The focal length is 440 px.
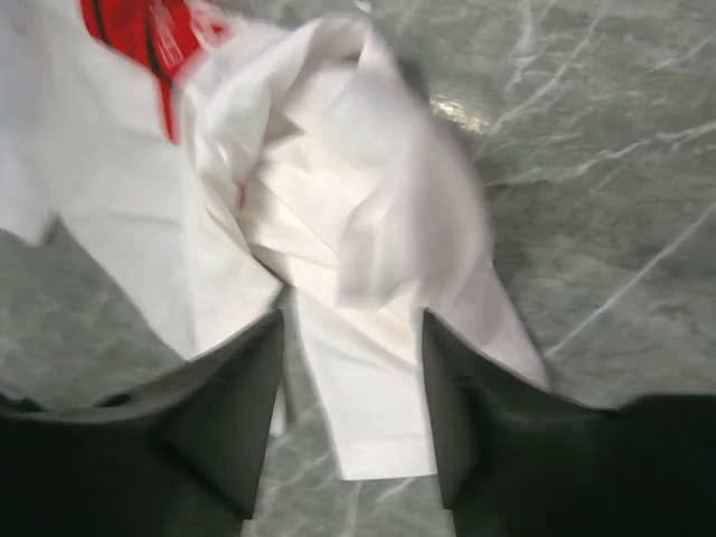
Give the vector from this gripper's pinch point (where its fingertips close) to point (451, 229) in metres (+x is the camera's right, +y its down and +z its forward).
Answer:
(0.048, -0.037, 0.071)

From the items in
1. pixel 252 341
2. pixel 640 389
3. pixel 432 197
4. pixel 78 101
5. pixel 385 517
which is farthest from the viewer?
pixel 78 101

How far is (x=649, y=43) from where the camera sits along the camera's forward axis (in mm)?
206

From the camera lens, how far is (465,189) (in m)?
0.223

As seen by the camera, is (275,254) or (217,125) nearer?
(217,125)

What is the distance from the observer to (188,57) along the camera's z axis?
0.272m

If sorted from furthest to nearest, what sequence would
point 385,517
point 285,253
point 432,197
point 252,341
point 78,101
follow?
point 78,101 → point 385,517 → point 285,253 → point 432,197 → point 252,341

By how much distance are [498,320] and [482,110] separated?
0.384 feet

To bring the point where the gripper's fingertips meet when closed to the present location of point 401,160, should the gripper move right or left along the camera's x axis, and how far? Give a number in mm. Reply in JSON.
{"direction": "right", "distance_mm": 22}

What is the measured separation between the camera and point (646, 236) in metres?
0.221

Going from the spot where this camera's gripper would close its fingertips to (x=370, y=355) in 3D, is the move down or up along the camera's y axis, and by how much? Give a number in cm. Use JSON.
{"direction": "down", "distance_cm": 4.0}

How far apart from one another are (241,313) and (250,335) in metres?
0.196

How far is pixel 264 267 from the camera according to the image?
28.2 centimetres

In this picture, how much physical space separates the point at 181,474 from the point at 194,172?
22.2cm

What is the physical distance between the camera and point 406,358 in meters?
0.272

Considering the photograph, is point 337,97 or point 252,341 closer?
point 252,341

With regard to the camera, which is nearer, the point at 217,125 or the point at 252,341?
the point at 252,341

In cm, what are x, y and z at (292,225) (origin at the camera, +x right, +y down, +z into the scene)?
(-4.7, -2.6, 27.8)

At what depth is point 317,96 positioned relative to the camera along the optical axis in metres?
0.232

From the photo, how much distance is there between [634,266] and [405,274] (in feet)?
0.396

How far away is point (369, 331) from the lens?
27.6cm

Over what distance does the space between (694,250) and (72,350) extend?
19.22 inches

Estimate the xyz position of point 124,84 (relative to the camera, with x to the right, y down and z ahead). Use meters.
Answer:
(-0.182, -0.137, 0.327)

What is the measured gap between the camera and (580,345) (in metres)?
0.243

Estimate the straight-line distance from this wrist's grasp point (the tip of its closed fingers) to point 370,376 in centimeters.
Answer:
15.7

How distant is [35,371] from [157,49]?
1.155ft

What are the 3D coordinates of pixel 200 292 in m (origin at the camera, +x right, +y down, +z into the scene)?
(-0.116, 0.018, 0.307)
